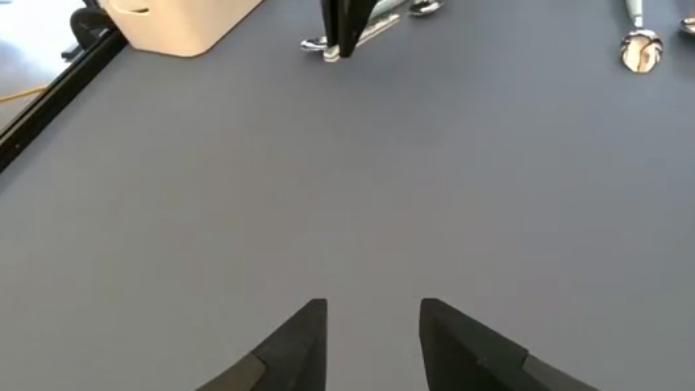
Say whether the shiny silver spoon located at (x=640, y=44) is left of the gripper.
no
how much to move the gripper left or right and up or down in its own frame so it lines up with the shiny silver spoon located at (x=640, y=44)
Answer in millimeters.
right by 239, then up by 89
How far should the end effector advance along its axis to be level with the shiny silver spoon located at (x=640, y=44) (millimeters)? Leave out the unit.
281
